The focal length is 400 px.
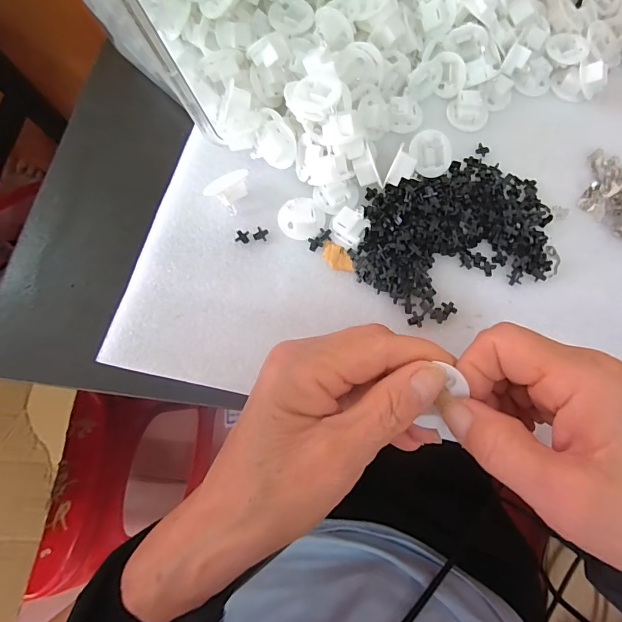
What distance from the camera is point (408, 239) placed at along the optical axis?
263 millimetres

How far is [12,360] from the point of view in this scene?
295 millimetres

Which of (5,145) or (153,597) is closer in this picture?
(153,597)

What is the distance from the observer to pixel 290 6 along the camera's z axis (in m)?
0.276

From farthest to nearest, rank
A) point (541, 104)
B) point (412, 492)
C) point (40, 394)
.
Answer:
point (412, 492), point (40, 394), point (541, 104)

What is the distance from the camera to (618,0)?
0.301 m

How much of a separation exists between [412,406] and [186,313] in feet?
0.546

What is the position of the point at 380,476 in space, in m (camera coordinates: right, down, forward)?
(0.091, 0.205, 0.525)

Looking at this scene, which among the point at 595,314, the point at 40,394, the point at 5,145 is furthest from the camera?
the point at 5,145

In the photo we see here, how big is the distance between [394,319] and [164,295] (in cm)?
15.4

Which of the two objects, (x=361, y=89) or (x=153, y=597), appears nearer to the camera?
(x=153, y=597)

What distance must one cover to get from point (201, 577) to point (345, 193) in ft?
0.731

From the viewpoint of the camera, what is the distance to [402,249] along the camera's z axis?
262 millimetres

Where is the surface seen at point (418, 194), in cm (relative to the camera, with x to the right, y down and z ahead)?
(7.7, -8.4, 27.0)

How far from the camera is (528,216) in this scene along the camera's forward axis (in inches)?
10.59

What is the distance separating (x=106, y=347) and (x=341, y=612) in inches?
9.38

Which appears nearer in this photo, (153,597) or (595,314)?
(153,597)

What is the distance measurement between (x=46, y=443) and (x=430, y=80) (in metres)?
0.508

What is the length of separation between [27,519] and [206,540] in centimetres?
37.2

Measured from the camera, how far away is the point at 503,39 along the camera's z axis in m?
0.278

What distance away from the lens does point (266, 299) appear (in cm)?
27.2

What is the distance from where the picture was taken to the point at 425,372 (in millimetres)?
171

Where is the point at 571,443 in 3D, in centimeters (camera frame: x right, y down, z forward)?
(10.1, 5.0, 15.0)
